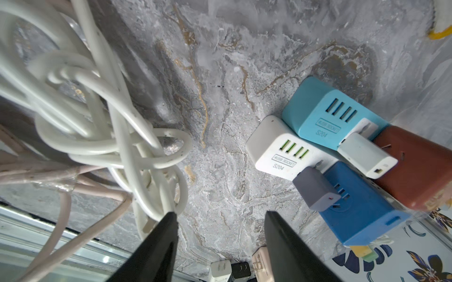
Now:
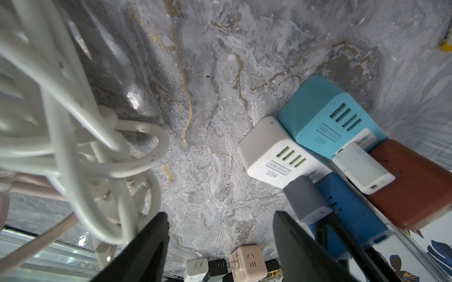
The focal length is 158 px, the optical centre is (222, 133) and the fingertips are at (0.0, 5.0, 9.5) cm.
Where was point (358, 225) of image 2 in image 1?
[366, 208]
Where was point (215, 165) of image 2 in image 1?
[230, 163]
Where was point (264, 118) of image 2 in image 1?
[266, 117]
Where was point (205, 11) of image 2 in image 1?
[213, 36]
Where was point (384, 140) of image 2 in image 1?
[386, 127]
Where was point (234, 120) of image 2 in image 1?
[244, 121]
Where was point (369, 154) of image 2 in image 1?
[372, 141]
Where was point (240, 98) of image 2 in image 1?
[247, 101]
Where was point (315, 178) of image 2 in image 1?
[322, 168]
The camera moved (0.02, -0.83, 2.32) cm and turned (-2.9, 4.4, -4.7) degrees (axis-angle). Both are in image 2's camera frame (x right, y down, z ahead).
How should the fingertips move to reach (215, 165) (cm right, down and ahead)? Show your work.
Same point in image 1: (230, 163)
Lens distortion: small
Without the rotation = (230, 163) rotated by (2.9, -4.4, 4.7) degrees = (216, 155)
Shift in y = 155 - 165 = -10 px
Pixels from centre = 155 - 133 = 22 px
Depth = (focal length * move down - pixels from centre * move ahead) / shift = (158 * (-0.83) - 22 * 2.32) / (-10) = (-131.14 - 51.04) / (-10) = -182.18 / (-10) = 18.2 cm
Right of the camera ~ -0.8 cm
Down from the camera ~ 3.4 cm
Offset = (right, down, depth) - fingertips = (-0.8, 3.4, 18.2) - (0.0, 5.0, 9.5) = (-0.8, -1.6, 8.7) cm
Between the fingers? no
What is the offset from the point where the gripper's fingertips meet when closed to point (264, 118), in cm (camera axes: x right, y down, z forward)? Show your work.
Same point in image 1: (266, 117)
Lens distortion: small
Without the rotation = (266, 117) rotated by (2.9, -4.4, 4.7) degrees = (255, 112)
Shift in x = 255 - 264 = -9 px, too small to triangulate
Estimated depth ~ 14.9 cm
Right of the camera = (x - centre x) * depth / focal length = (264 - 222) * 14.9 / 158 = 4.0 cm
Down from the camera = (y - centre y) * depth / focal length = (118 - 133) * 14.9 / 158 = -1.4 cm
Offset = (right, down, depth) - fingertips = (4.0, -1.4, 14.9) - (0.0, 5.0, 9.5) = (4.0, -6.4, 5.4) cm
Between the fingers? no
